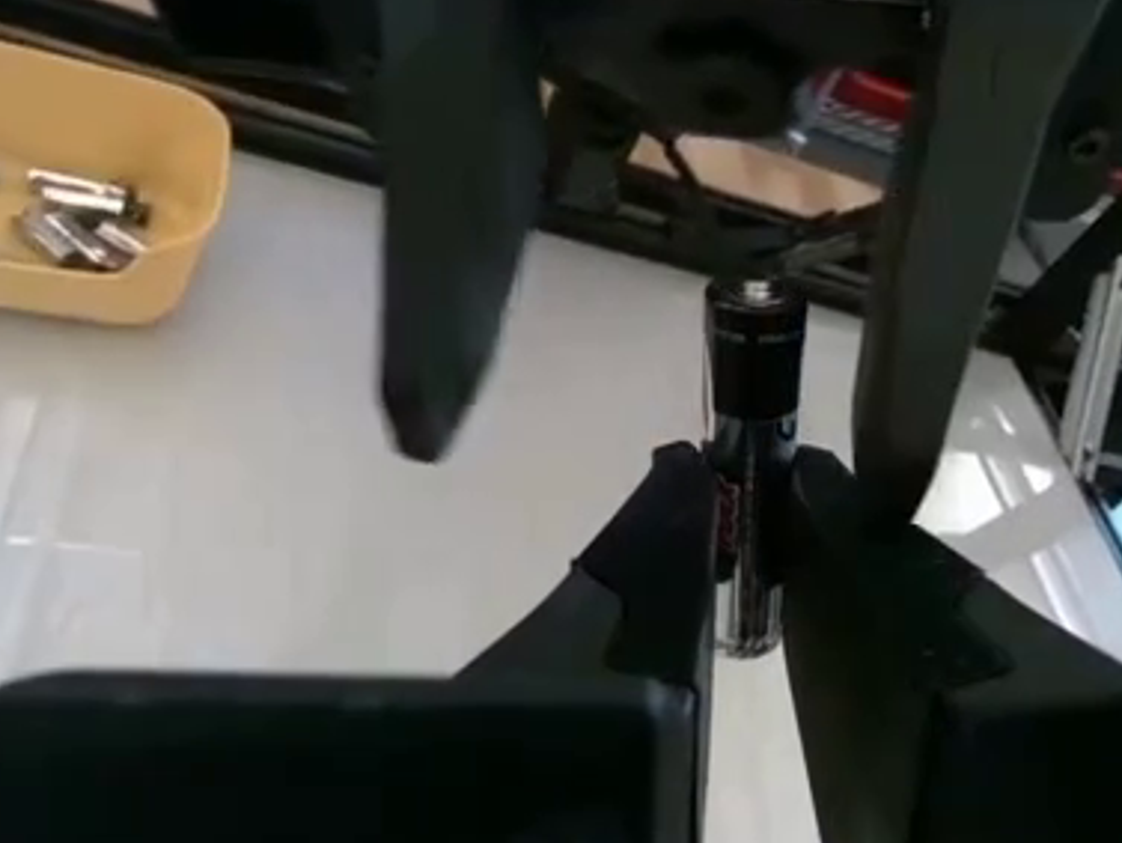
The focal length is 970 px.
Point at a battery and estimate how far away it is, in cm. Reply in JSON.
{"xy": [754, 308], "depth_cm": 9.4}
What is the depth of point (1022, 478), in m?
0.62
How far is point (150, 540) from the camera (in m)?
0.35
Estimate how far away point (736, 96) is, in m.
0.14
